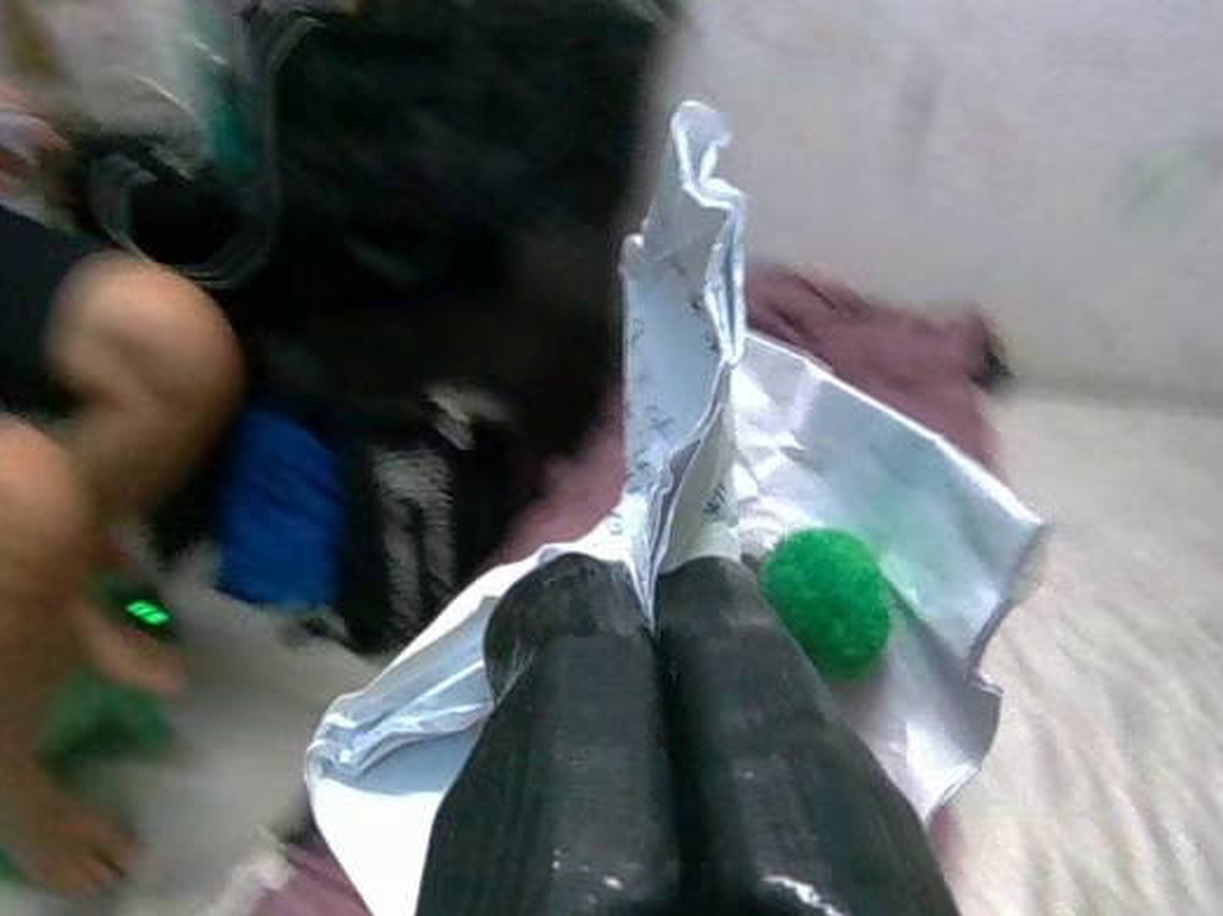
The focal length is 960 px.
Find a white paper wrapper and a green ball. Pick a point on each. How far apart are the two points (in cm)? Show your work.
White paper wrapper: at (753, 446), depth ≈ 12.3 cm
Green ball: at (821, 575), depth ≈ 11.4 cm
Gap across the image ≈ 1.8 cm
Depth gap = 12.3 − 11.4 = 0.9 cm
Total distance = √(gap across the image² + depth gap²) = √(1.8² + 0.9²) = 2.0 cm
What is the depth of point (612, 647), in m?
0.074
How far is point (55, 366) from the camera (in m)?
0.909
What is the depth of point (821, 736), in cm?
6.6
